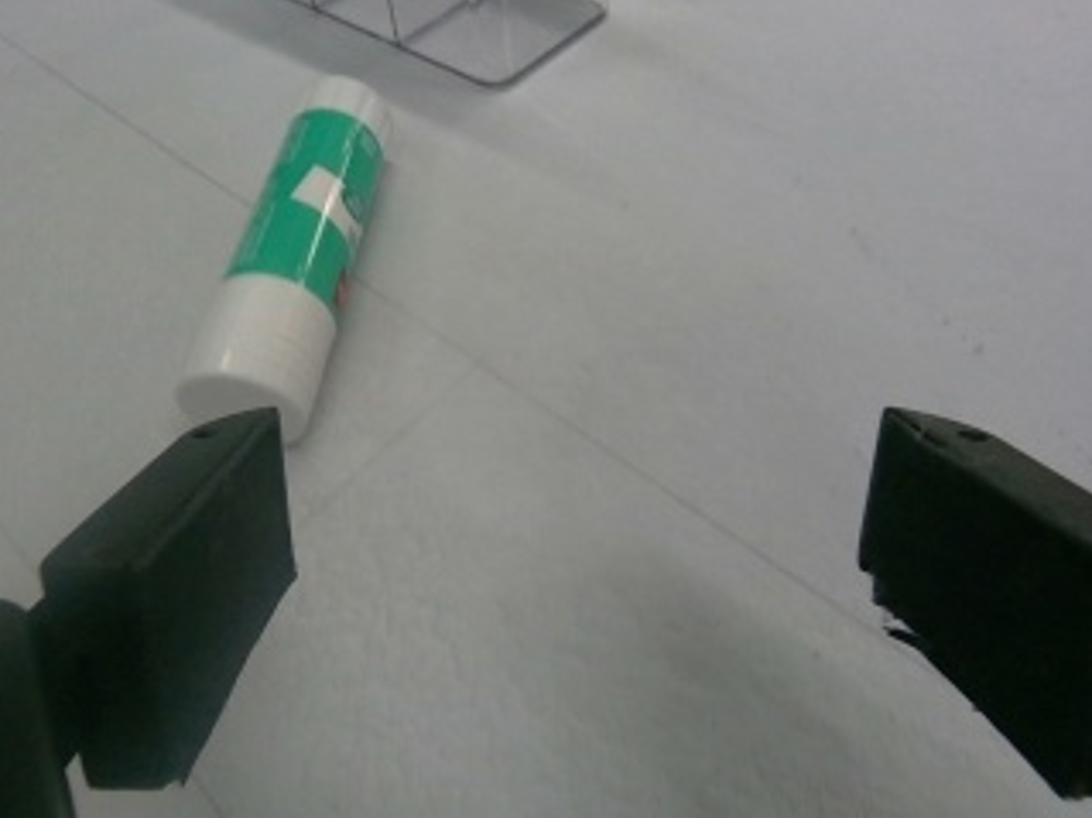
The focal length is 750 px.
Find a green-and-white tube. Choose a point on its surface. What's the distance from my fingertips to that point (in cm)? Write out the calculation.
Where the fingertips would meet: at (567, 450), depth ≈ 11.2 cm
Green-and-white tube: at (265, 340), depth ≈ 14.2 cm
Ahead = object depth - fingertip depth = 14.2 - 11.2 = 3.0 cm
Right of the fingertips ≈ -5.5 cm
Down from the fingertips ≈ -1.9 cm
Distance = √(ahead² + right² + down²) = √(3.0² + (-5.5)² + (-1.9)²) = 6.5 cm
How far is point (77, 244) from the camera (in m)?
0.199
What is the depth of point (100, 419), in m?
0.166
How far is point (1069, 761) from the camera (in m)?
0.067
